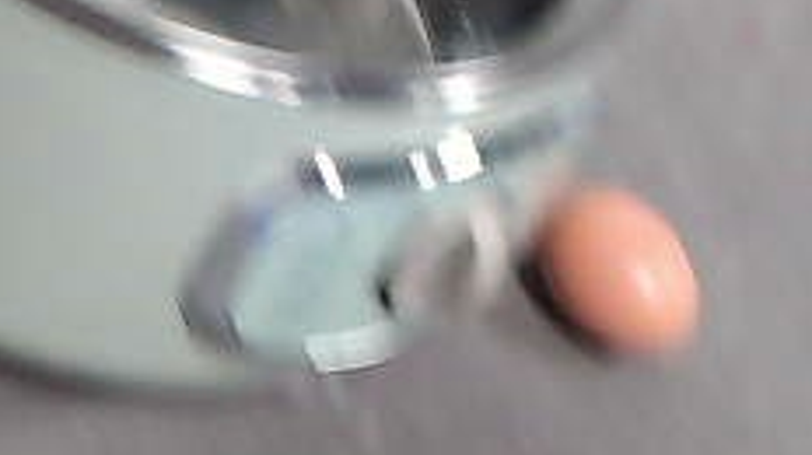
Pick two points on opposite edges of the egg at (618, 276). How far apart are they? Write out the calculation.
Physical span ≈ 4.7 cm
Edge pixels: (574, 321), (671, 224)
Span in pixels = √((671 - 574)² + (321 - 224)²) = 137 px
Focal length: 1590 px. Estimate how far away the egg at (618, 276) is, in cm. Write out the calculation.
Depth = focal length · physical span / span in pixels = 1590 · 4.7 / 137 = 54.5 cm
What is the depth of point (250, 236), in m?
0.37
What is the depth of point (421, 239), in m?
0.39
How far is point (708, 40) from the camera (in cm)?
65.8
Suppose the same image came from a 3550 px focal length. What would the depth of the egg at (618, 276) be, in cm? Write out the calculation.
Depth = focal length · physical span / span in pixels = 3550 · 4.7 / 137 = 121.8 cm
